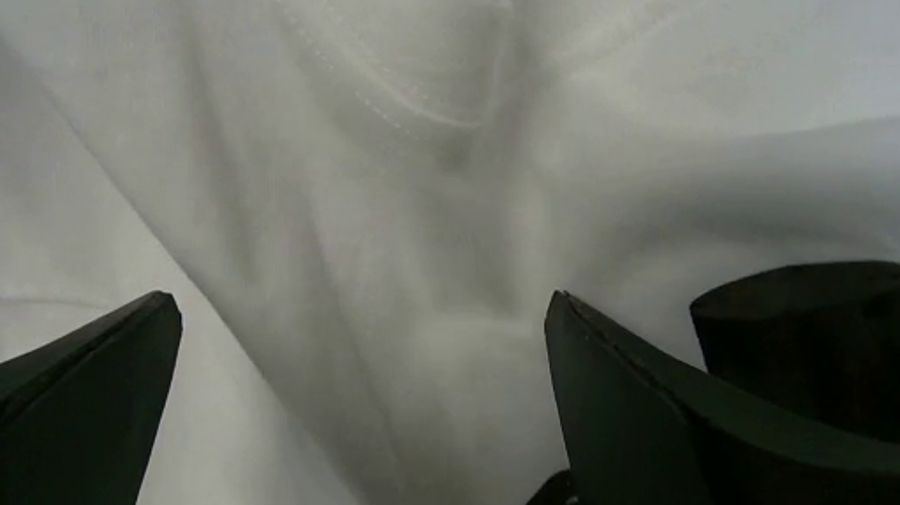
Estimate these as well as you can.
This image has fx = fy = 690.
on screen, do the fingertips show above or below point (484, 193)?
below
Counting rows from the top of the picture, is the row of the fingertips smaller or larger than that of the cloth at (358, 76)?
larger
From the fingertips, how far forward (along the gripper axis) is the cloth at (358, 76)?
about 0.060 m
